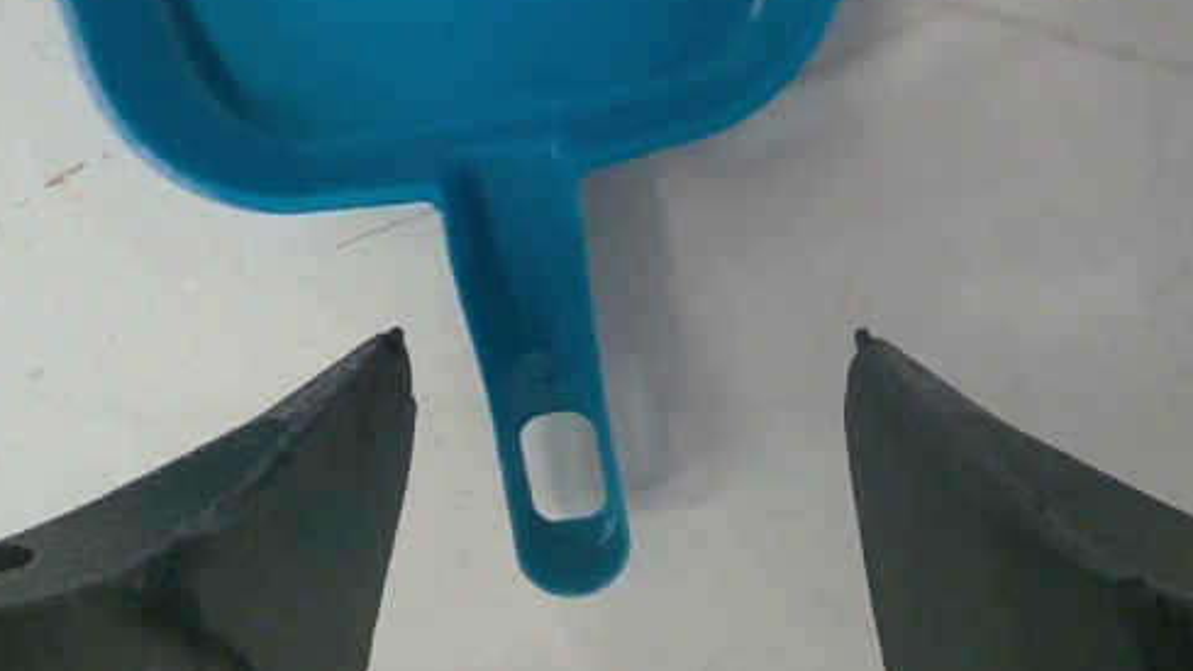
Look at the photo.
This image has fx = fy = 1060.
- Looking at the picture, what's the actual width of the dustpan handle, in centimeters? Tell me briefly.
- Roughly 1.9 cm.
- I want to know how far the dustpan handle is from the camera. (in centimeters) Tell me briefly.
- About 16.7 cm.
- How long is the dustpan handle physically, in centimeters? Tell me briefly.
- 7.6 cm.
